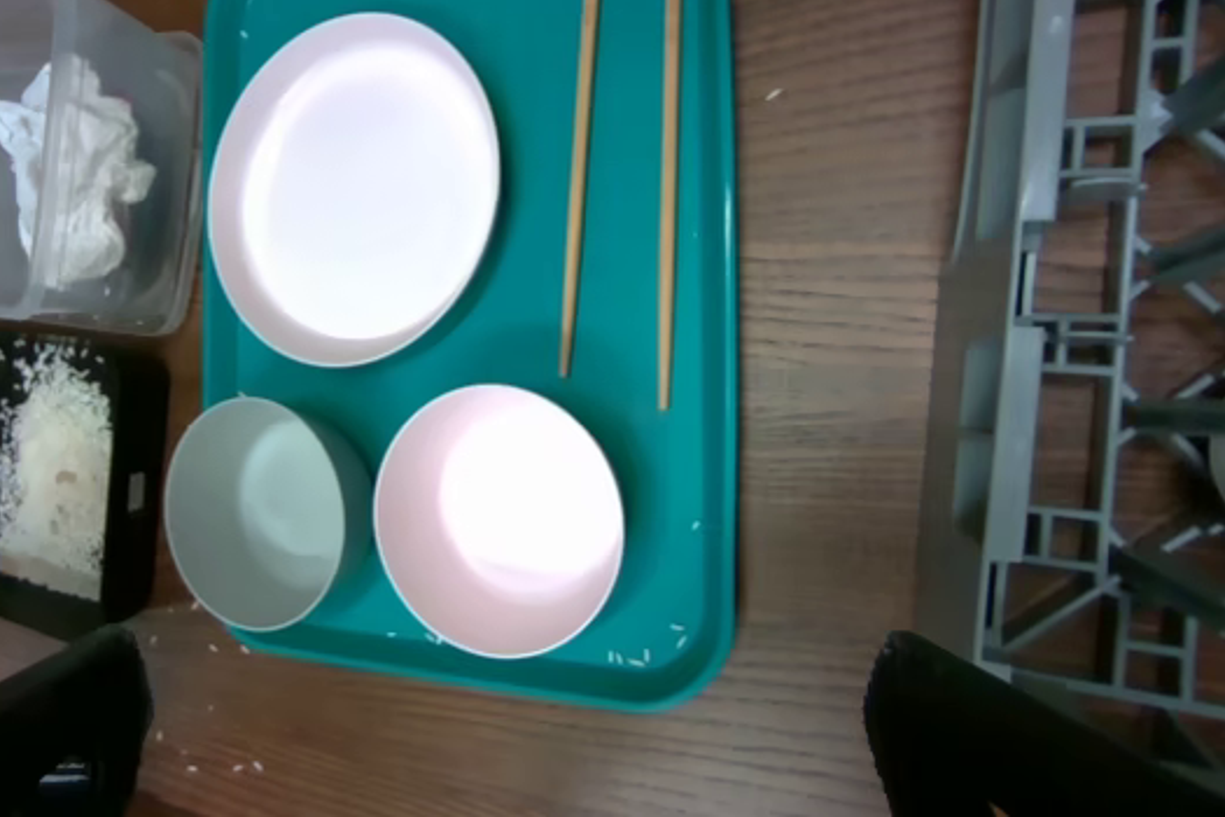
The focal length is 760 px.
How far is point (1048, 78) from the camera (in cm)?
20.5
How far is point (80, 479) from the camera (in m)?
0.503
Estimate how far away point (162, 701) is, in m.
0.481
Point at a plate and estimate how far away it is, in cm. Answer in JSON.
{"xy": [355, 187], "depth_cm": 41.4}
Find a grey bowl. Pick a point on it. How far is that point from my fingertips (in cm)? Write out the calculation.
Where the fingertips would meet: pixel (502, 672), depth ≈ 9.5 cm
Grey bowl: pixel (253, 512), depth ≈ 42.8 cm
Ahead = object depth - fingertip depth = 42.8 - 9.5 = 33.3 cm
Right of the fingertips ≈ -14.2 cm
Down from the fingertips ≈ 3.2 cm
Distance = sqrt(ahead^2 + right^2 + down^2) = sqrt(33.3^2 + (-14.2)^2 + 3.2^2) = 36.3 cm
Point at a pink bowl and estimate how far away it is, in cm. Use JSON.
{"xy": [500, 519], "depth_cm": 37.2}
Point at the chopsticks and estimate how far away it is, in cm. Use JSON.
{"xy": [577, 187], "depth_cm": 36.1}
